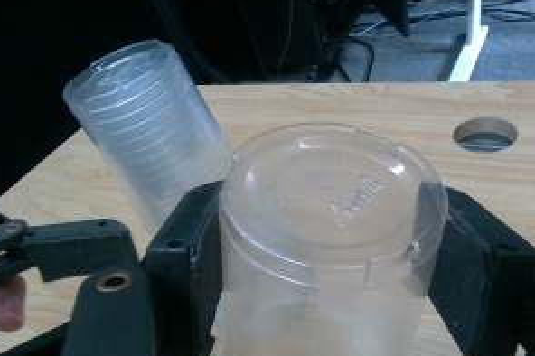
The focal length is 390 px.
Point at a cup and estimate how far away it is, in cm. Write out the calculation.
Position in the image: (333, 194)
Edges: (225, 266), (431, 272)
Span in pixels = √((431 - 225)² + (272 - 266)²) = 206 px
Real span ≈ 4.3 cm
Distance from the camera = focal length · real span / span in pixels = 390 · 4.3 / 206 = 8.1 cm
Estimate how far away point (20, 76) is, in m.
1.12
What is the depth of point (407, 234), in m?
0.08
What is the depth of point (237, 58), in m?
1.65
